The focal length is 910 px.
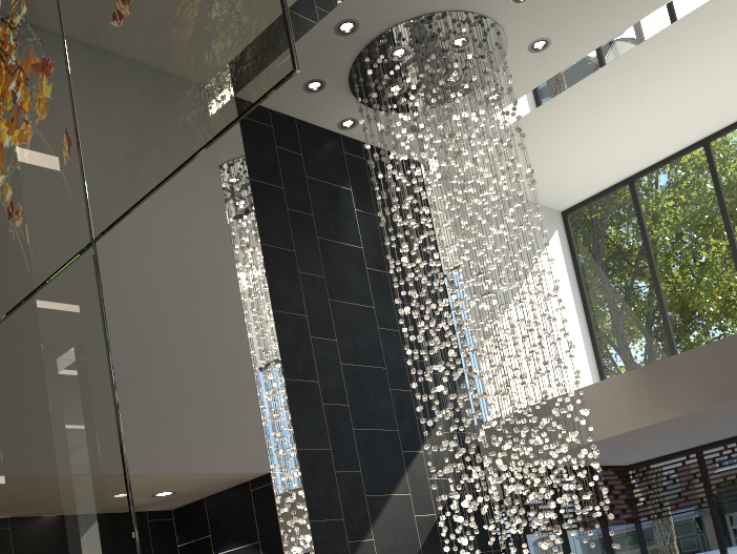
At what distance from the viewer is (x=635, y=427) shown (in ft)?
25.3

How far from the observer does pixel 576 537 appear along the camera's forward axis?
9.02 metres

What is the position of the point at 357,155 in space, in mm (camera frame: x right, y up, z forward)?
(-109, 1076, 8730)

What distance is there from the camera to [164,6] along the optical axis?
1.26 metres

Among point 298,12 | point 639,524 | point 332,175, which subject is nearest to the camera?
point 298,12

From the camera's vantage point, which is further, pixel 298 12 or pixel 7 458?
pixel 298 12

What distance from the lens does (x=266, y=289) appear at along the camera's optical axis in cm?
717

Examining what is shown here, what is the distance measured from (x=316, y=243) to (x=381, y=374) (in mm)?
1229

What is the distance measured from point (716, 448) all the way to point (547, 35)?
458cm

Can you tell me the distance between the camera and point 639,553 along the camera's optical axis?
387 inches

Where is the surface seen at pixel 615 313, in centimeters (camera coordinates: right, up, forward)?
(282, -44, 1062)

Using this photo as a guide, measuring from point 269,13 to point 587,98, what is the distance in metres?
8.28

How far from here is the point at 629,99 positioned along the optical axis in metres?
9.18

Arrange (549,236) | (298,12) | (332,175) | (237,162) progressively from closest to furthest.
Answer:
(298,12), (237,162), (332,175), (549,236)

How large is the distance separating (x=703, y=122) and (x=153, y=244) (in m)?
6.11

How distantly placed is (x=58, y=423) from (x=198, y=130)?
505 mm

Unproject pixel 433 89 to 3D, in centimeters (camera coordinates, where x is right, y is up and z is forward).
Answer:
(50, 143, 770)

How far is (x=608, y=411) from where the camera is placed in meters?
7.92

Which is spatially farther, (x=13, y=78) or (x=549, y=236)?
(x=549, y=236)

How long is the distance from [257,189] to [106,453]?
6.40 m

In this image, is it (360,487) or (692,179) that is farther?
(692,179)

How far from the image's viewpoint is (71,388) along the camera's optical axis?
133 centimetres

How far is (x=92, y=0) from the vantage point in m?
1.40
